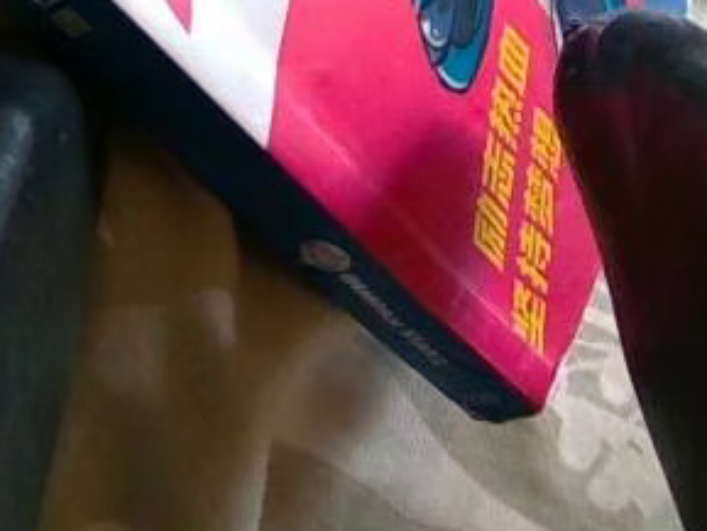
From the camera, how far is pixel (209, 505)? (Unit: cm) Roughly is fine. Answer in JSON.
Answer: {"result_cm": 10}
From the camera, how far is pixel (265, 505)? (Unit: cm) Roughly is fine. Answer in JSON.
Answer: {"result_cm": 11}
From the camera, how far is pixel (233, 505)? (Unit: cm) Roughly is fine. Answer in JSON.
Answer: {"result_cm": 10}
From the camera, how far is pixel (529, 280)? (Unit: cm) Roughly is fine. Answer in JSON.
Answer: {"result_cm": 12}
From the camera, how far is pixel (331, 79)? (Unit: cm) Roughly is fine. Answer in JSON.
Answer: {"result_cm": 9}
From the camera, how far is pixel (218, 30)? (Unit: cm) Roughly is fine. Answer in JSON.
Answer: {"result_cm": 8}
